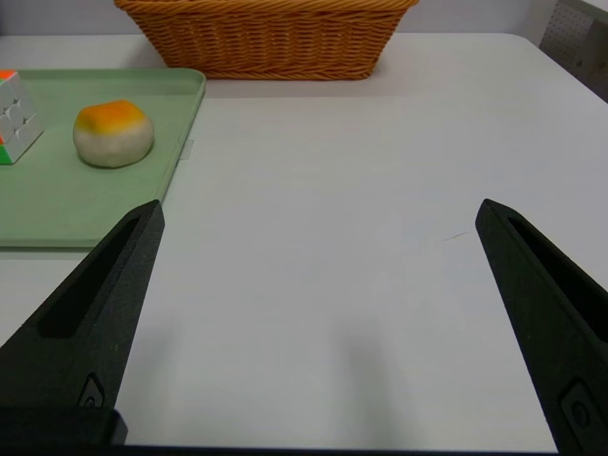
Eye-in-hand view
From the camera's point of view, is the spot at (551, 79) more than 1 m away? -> no
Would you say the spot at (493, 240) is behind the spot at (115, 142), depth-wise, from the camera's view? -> no
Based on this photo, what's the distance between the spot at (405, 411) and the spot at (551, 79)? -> 0.440 m
